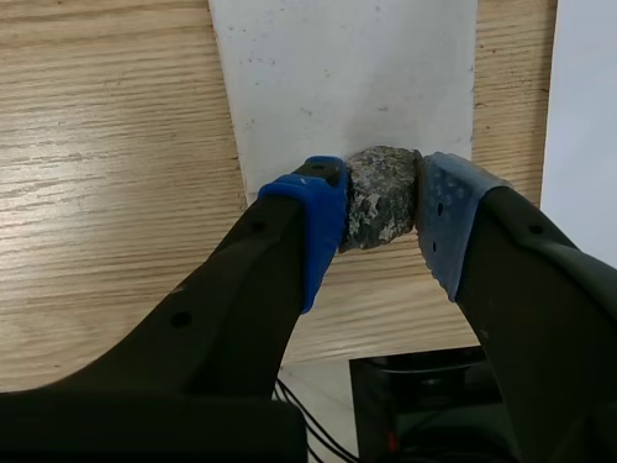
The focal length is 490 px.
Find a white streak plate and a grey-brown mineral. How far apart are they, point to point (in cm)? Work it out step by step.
White streak plate: pixel (342, 19), depth ≈ 10.8 cm
Grey-brown mineral: pixel (381, 194), depth ≈ 13.8 cm
Gap across the image ≈ 4.2 cm
Depth gap = 13.8 − 10.8 = 3.0 cm
Distance = √(gap across the image² + depth gap²) = √(4.2² + 3.0²) = 5.2 cm
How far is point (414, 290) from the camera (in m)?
0.16
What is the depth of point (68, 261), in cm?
15.0
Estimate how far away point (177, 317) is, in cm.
8.0
